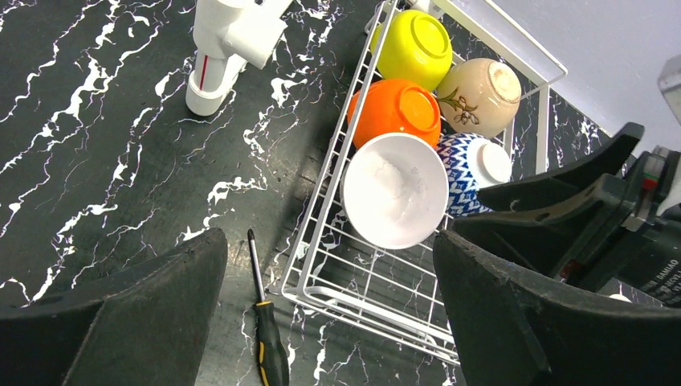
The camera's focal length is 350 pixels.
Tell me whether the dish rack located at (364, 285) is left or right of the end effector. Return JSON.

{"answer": "right"}

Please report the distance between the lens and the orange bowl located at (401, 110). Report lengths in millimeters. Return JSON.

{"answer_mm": 356}

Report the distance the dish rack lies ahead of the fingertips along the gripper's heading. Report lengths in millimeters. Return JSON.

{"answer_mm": 96}

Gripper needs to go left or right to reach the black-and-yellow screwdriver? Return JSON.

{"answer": "left"}

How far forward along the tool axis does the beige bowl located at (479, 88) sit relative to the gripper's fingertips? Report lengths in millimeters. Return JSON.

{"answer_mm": 297}

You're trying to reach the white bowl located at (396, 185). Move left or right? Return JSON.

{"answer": "right"}

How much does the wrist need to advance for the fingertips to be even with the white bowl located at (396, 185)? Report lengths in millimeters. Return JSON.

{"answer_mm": 152}

